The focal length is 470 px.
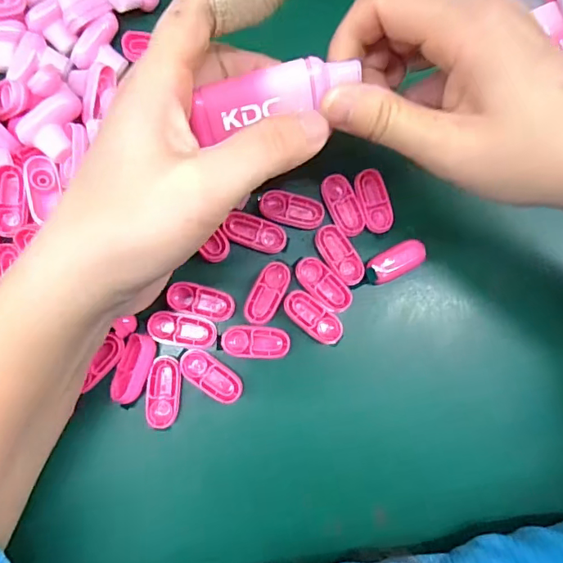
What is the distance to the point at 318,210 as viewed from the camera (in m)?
0.25

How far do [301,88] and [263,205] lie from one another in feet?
0.26

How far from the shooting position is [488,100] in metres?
0.16

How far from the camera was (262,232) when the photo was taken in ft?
0.81

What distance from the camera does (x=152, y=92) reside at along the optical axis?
15.5cm

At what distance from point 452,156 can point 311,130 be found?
0.178 ft

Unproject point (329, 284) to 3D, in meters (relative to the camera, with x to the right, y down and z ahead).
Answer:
(0.025, 0.002, 0.248)

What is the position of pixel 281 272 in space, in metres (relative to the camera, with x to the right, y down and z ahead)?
(0.000, -0.005, 0.247)

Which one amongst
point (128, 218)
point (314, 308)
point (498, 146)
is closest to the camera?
point (128, 218)

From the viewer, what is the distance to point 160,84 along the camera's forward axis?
15.7 cm

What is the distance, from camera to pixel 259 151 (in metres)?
0.15

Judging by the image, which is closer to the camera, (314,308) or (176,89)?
(176,89)

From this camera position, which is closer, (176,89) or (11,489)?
(176,89)

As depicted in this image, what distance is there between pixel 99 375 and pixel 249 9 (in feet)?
0.57

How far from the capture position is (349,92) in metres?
0.18

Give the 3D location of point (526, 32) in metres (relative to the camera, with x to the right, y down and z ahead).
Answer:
(0.084, -0.085, 0.161)

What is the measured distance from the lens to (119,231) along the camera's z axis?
14.3 cm

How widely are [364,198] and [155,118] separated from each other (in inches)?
5.17

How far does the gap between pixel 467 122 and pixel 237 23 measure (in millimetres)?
94

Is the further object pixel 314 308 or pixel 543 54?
pixel 314 308

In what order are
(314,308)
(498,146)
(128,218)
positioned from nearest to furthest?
(128,218)
(498,146)
(314,308)

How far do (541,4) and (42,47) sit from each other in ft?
0.91

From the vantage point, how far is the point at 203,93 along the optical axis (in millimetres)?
177
